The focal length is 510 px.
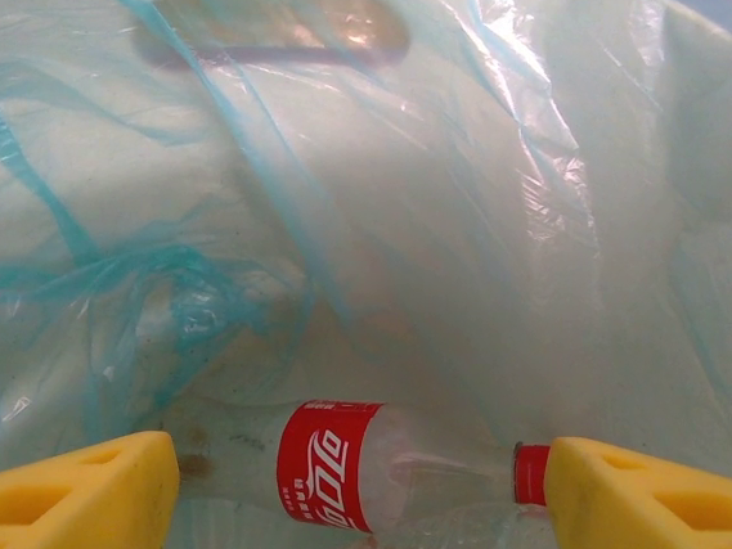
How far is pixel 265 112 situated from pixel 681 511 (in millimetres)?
168

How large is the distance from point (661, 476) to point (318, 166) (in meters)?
0.147

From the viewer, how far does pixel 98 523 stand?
0.219 feet

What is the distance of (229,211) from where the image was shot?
7.71 inches

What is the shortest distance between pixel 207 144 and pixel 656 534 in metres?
0.179

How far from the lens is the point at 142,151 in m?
0.185

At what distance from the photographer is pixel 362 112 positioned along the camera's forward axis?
181 millimetres

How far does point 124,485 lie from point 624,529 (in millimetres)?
72

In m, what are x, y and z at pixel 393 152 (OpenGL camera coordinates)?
(0.010, 0.044, -0.184)

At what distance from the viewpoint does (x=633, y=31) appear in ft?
0.443

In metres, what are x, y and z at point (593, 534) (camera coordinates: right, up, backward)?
(0.035, -0.040, -0.077)

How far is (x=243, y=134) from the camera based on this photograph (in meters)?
0.187

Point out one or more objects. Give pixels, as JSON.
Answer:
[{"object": "blue-green bag", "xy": [214, 259]}]

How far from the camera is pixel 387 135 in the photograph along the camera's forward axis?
18.2 cm

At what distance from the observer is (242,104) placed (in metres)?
0.185
